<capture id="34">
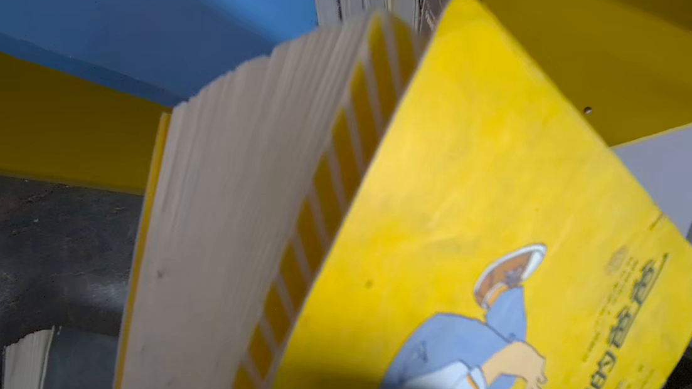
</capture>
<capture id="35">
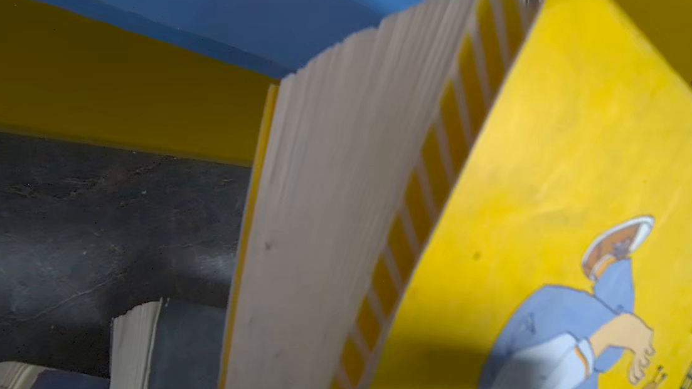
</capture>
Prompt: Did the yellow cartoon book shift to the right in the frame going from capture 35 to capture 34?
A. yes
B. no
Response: B.

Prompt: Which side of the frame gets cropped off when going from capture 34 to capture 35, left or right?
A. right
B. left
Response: A.

